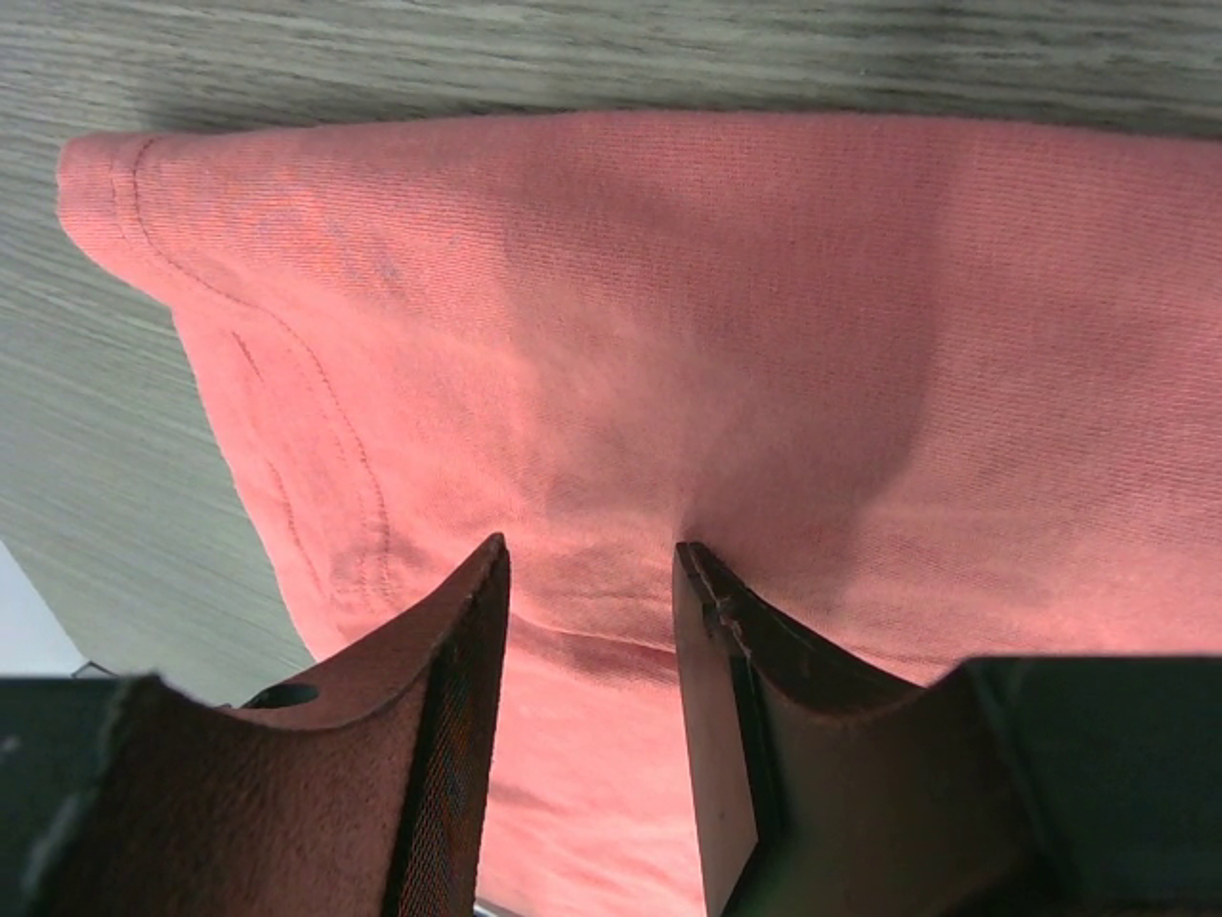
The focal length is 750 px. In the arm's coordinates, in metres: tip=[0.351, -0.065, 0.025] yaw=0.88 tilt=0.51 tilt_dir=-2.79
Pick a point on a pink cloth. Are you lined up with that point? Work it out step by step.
Pink cloth: pixel (898, 362)
Going straight down, the gripper lands at: (608, 537)
Gap right in the image ≈ 0.046 m
Gap up in the image ≈ 0.055 m
Image right, in the arm's axes = (cos(yaw), sin(yaw)) = (cos(0.88), sin(0.88)) = (0.637, 0.771)
Image up, in the arm's axes = (-sin(yaw), cos(yaw)) = (-0.771, 0.637)
Move = gap right × image right + gap up × image up = 0.046 × (0.637, 0.771) + 0.055 × (-0.771, 0.637) = (-0.013, 0.071) m
New position = tip + move = (0.351, -0.065) + (-0.013, 0.071) = (0.338, 0.006) m
Distance to move = √((-0.013)² + 0.071²) = 0.072 m
Lined up (within 0.02 m)? 0.072 ≥ 0.02, so no
